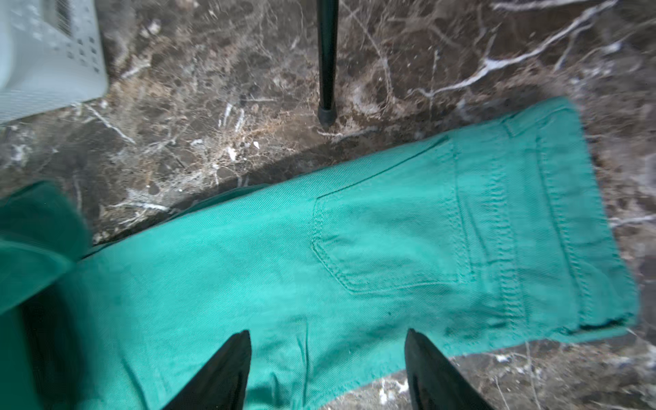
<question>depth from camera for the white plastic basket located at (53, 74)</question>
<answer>22.0 cm</answer>
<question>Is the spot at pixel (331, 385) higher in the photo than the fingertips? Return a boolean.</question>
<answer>false</answer>
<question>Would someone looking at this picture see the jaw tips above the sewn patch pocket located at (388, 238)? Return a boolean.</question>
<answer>false</answer>
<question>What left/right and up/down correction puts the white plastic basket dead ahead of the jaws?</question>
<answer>26.2 cm to the left / 9.8 cm up</answer>
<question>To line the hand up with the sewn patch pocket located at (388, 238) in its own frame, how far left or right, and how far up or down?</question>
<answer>6.0 cm to the right / 3.5 cm down</answer>
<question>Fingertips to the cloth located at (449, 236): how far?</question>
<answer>14.8 cm</answer>
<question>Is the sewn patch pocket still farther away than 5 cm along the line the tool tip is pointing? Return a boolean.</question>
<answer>true</answer>
